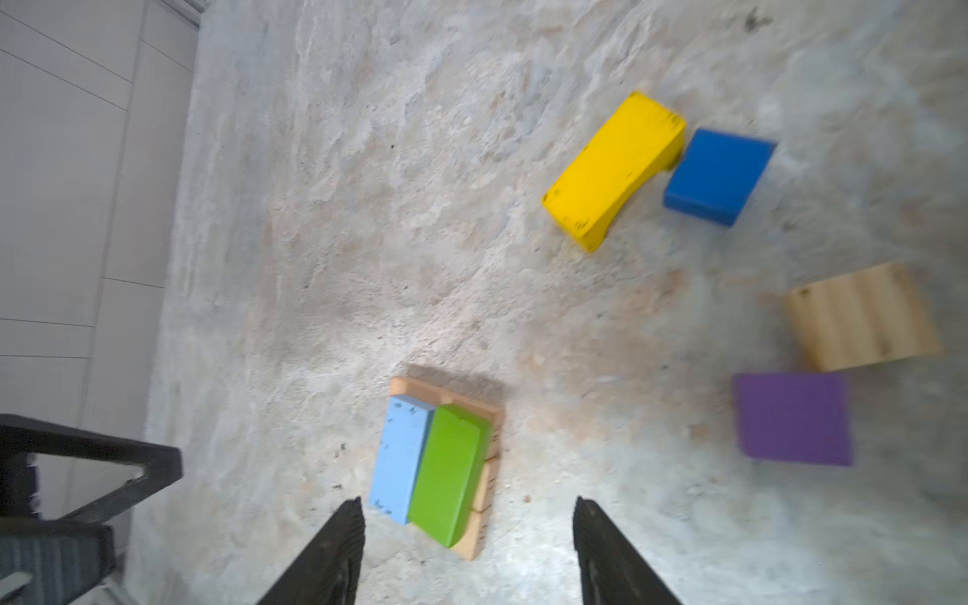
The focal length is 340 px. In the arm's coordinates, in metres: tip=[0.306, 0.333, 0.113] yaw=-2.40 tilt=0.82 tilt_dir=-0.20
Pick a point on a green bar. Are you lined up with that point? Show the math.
Green bar: at (459, 439)
Spot straight below the gripper: (561, 459)
Gap right in the image ~ -0.043 m
Gap up in the image ~ 0.009 m
Image right, in the arm's axes = (cos(yaw), sin(yaw)) = (cos(-2.40), sin(-2.40)) = (-0.737, -0.675)
Image up, in the arm's axes = (-sin(yaw), cos(yaw)) = (0.675, -0.737)
Move = gap right * image right + gap up * image up = -0.043 * (-0.737, -0.675) + 0.009 * (0.675, -0.737) = (0.038, 0.022) m
Goal = tip + move = (0.306, 0.333) + (0.038, 0.022) = (0.344, 0.355) m
Length of the move = sqrt(0.038**2 + 0.022**2) = 0.044 m
Lined up (within 0.02 m)? 0.044 >= 0.02, so no
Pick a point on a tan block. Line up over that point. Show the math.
Tan block: at (469, 547)
Spot straight below the gripper: (561, 459)
Gap right in the image ~ -0.048 m
Gap up in the image ~ -0.045 m
Image right, in the arm's axes = (cos(yaw), sin(yaw)) = (cos(-2.40), sin(-2.40)) = (-0.737, -0.675)
Image up, in the arm's axes = (-sin(yaw), cos(yaw)) = (0.675, -0.737)
Move = gap right * image right + gap up * image up = -0.048 * (-0.737, -0.675) + (-0.045) * (0.675, -0.737) = (0.005, 0.066) m
Goal = tip + move = (0.306, 0.333) + (0.005, 0.066) = (0.311, 0.399) m
Length of the move = sqrt(0.005**2 + 0.066**2) = 0.066 m
Lined up already (within 0.02 m)? 0.066 >= 0.02, so no
